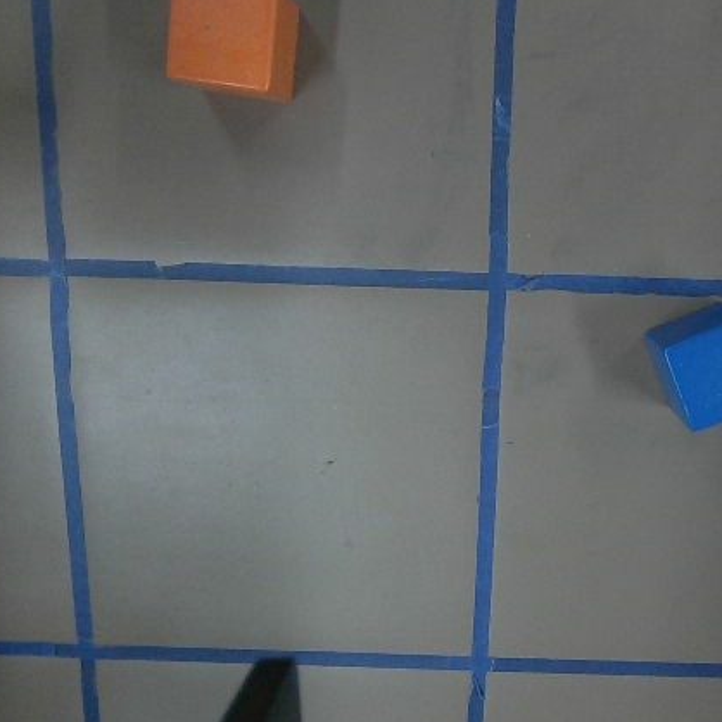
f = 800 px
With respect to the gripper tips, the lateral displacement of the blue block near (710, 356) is 10.5 centimetres right.
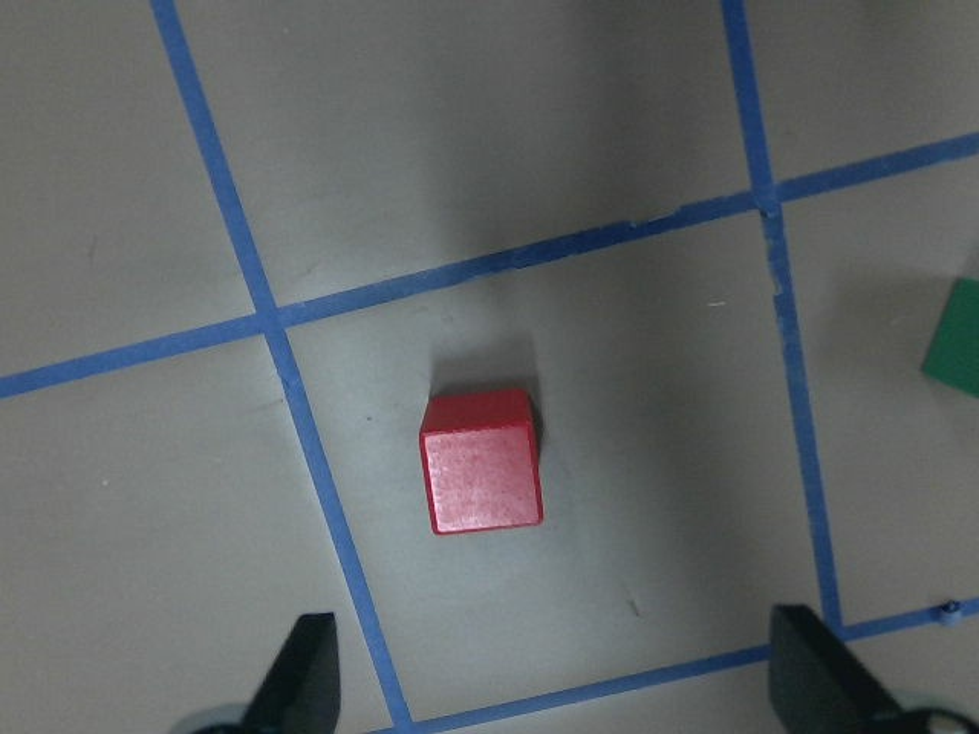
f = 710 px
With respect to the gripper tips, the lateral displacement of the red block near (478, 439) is 2.0 centimetres left.
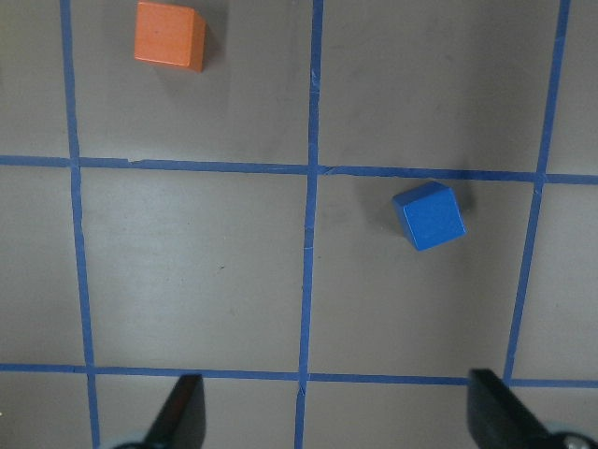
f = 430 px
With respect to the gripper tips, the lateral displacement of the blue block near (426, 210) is 10.5 centimetres right.
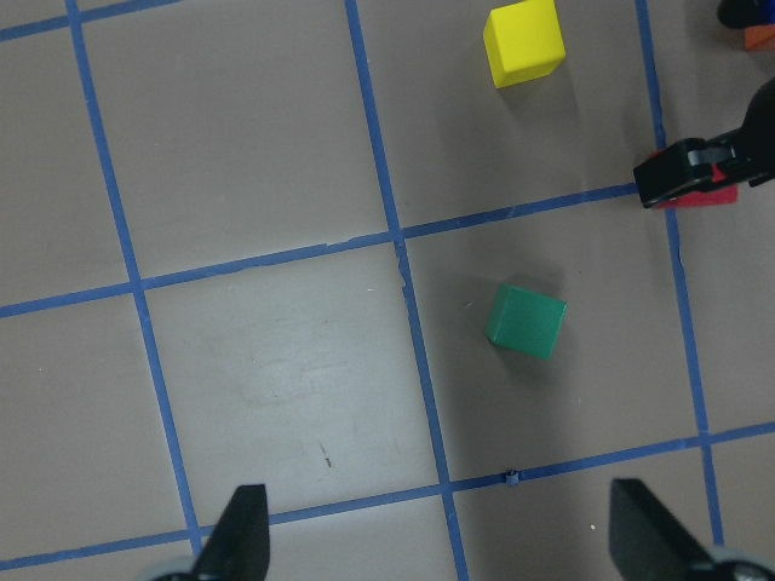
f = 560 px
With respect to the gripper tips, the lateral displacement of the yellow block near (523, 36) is 8.8 centimetres right.
